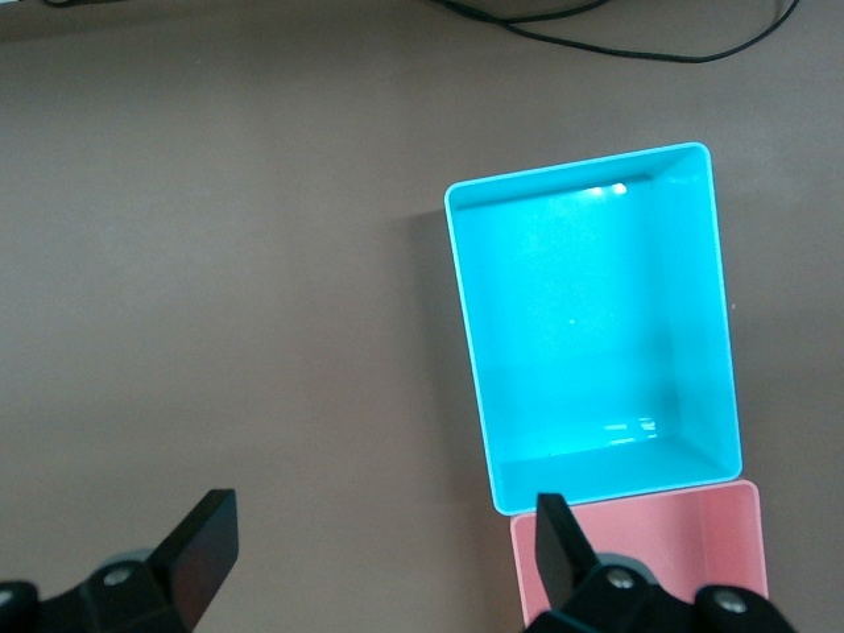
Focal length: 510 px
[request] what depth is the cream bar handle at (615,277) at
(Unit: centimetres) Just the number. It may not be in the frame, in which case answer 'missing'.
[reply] missing
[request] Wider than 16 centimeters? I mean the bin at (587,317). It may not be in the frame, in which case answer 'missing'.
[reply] yes
